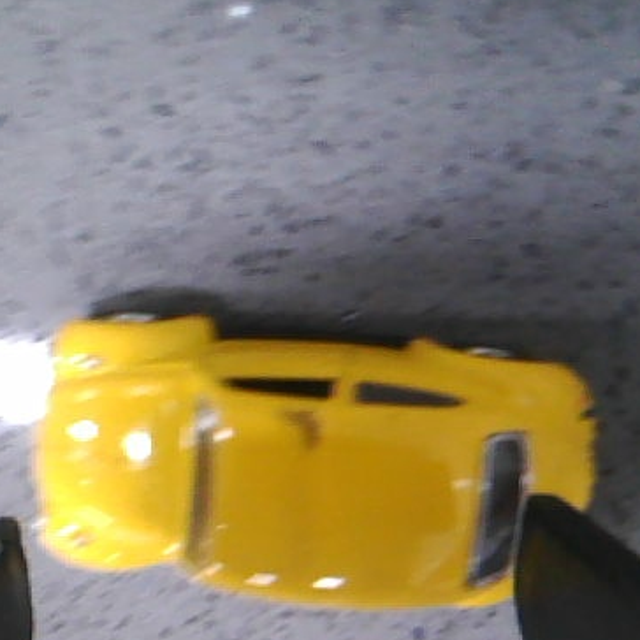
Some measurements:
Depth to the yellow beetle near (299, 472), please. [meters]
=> 0.141 meters
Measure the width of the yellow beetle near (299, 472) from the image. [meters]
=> 0.044 meters
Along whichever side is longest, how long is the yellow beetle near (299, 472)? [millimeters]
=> 99 millimeters
